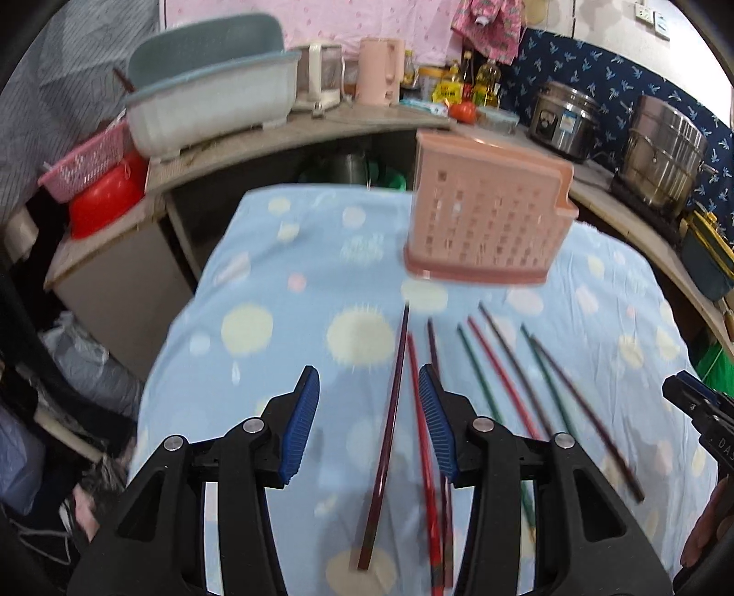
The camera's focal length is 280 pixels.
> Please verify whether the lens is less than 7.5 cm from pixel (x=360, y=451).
No
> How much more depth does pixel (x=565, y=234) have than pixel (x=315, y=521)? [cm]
11.2 cm
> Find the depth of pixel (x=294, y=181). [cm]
85.2 cm
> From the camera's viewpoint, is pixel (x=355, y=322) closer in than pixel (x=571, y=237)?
Yes
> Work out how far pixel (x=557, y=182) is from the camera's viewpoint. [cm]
20.7 cm
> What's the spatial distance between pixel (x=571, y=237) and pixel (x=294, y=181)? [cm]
80.4 cm
